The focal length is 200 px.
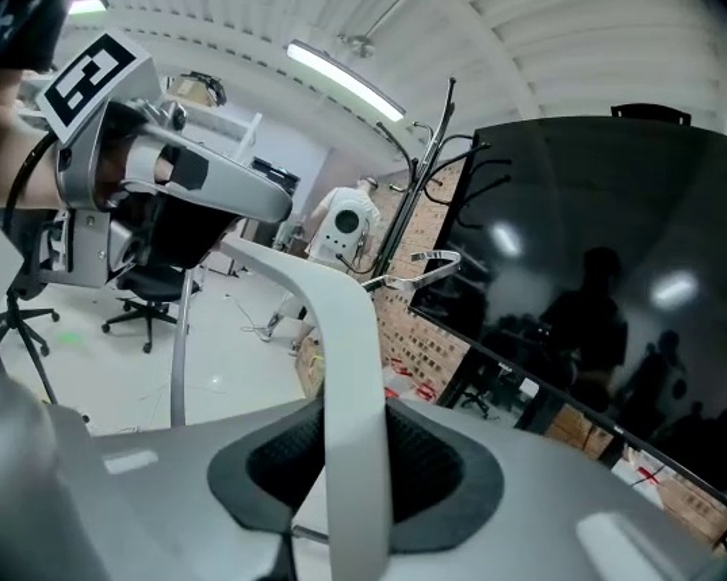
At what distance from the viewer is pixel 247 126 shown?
142.0 centimetres

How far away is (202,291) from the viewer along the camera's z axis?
82.17 inches

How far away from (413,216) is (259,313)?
2.06 meters

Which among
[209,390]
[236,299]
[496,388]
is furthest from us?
[236,299]

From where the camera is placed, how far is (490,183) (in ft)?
1.61

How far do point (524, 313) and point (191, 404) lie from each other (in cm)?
146.2

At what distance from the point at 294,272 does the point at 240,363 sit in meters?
1.60

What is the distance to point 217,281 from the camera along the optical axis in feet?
8.54

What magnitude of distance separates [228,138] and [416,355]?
2.84 metres

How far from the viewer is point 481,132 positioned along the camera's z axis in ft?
1.81

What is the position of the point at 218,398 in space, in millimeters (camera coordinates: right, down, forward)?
(-849, 627, 952)

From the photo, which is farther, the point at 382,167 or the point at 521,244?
the point at 382,167

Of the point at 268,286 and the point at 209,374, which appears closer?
the point at 209,374

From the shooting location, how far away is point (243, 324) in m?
1.88

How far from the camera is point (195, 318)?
1.54 m

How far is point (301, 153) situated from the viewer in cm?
453.8

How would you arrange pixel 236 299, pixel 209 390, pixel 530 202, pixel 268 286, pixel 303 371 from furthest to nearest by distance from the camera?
pixel 268 286 > pixel 236 299 > pixel 303 371 > pixel 209 390 > pixel 530 202

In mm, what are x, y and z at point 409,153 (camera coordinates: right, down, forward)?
(592, -1762, 2346)

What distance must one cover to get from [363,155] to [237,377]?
2908mm

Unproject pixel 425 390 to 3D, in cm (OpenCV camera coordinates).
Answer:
(40.3, 64.1, 119.8)

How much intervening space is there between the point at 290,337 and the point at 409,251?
1.51 meters

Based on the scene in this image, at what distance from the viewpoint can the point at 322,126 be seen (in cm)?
221.5

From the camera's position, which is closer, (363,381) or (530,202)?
(363,381)
